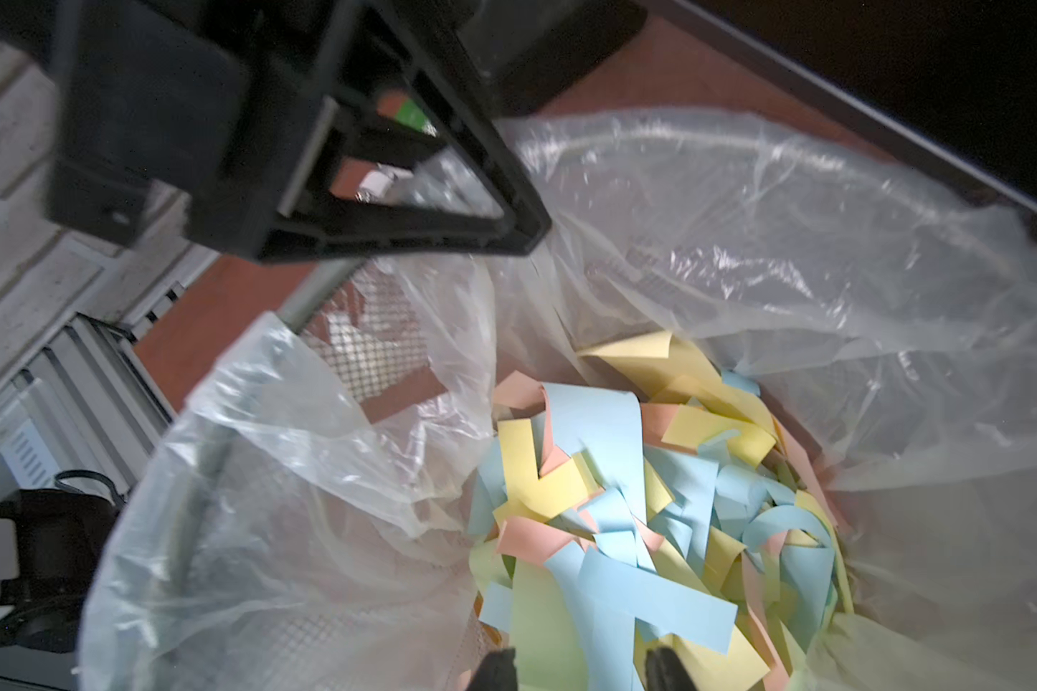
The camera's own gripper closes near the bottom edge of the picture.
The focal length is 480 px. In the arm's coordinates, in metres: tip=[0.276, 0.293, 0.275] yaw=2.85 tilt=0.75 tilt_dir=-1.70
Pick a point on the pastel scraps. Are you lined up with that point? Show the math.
Pastel scraps: at (626, 580)
Spot straight below the gripper: (627, 610)
Gap right in the picture ≈ 0.000 m
Gap up in the picture ≈ 0.011 m
Picture right, in the arm's axes = (cos(yaw), sin(yaw)) = (cos(2.85), sin(2.85)) = (-0.958, 0.287)
Picture up, in the arm's axes = (-sin(yaw), cos(yaw)) = (-0.287, -0.958)
Move = gap right × picture right + gap up × picture up = 0.000 × (-0.958, 0.287) + 0.011 × (-0.287, -0.958) = (-0.003, -0.011) m
New position = tip + move = (0.276, 0.293) + (-0.003, -0.011) = (0.273, 0.282) m
Distance to move = √((-0.003)² + (-0.011)²) = 0.011 m
Lined up (within 0.02 m)? 0.011 < 0.02, so yes
